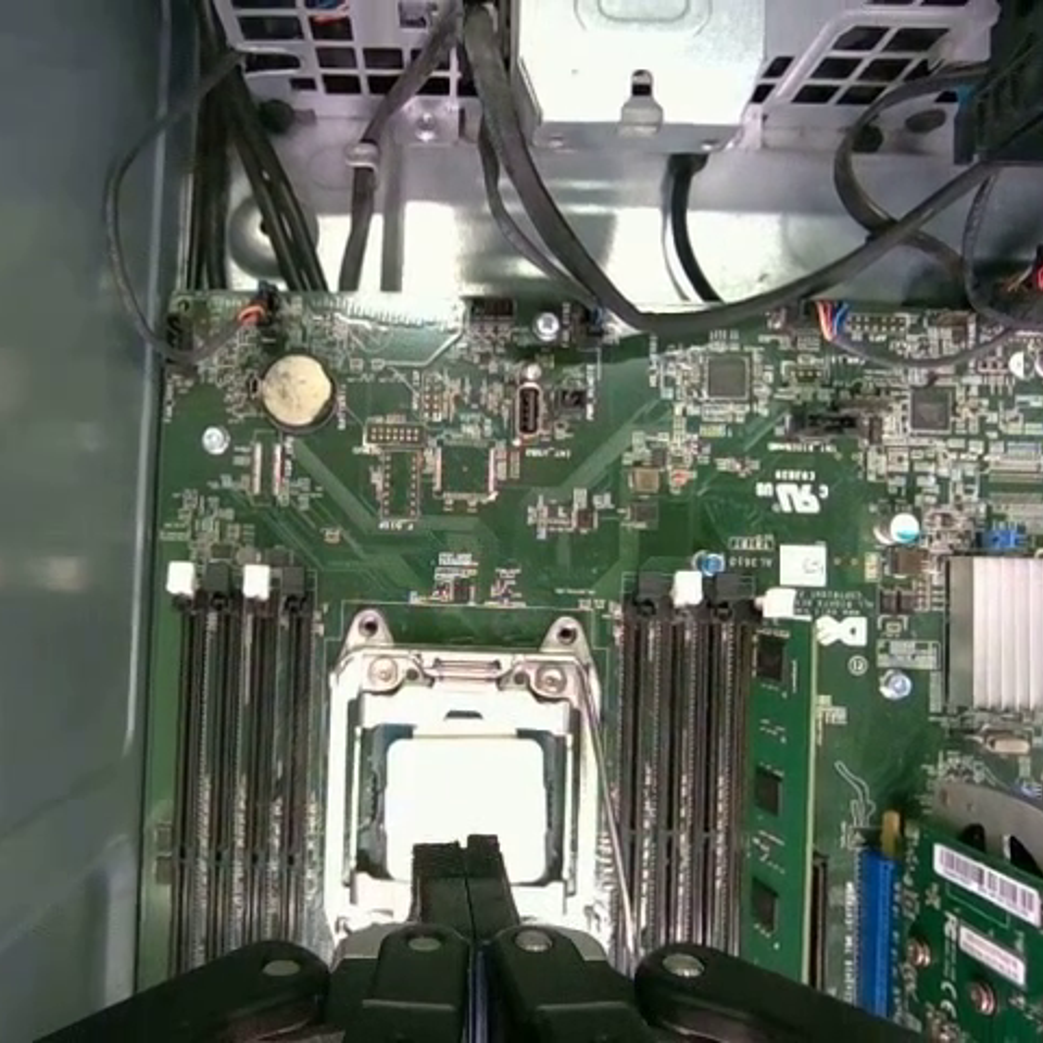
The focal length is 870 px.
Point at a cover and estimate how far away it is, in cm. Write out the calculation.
Location: (459, 676)
Edges: (329, 778), (605, 784)
Apparent size = √((605 − 329)² + (784 − 778)²) = 276 px
True size ≈ 7.7 cm
Depth = focal length × true size / apparent size = 870 × 7.7 / 276 = 24.3 cm
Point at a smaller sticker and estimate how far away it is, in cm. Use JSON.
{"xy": [991, 954], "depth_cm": 19.1}
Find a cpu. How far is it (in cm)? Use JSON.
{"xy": [459, 787], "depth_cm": 23.4}
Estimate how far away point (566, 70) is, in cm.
16.8
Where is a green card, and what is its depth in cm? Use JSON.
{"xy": [937, 957], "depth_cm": 21.0}
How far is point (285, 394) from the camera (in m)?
0.244
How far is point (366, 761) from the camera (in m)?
0.241
